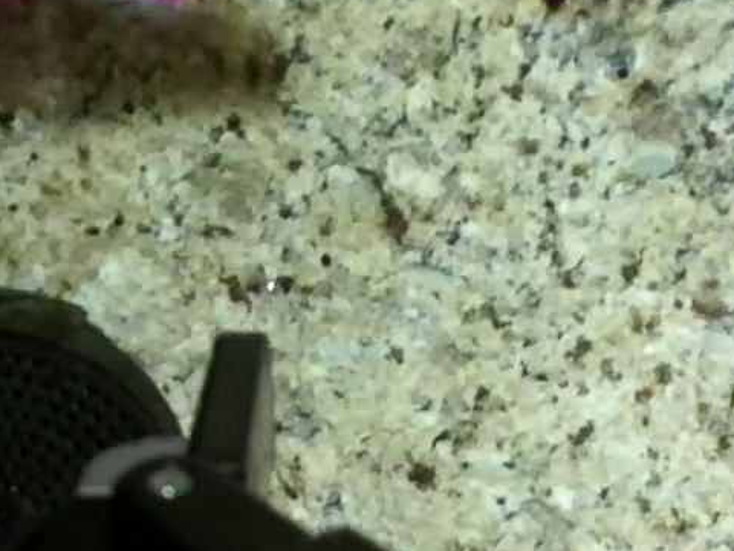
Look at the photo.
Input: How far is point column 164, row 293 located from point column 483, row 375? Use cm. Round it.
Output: About 11cm.
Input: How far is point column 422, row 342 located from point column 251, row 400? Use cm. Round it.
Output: About 22cm.
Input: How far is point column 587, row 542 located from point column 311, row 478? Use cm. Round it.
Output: About 9cm.
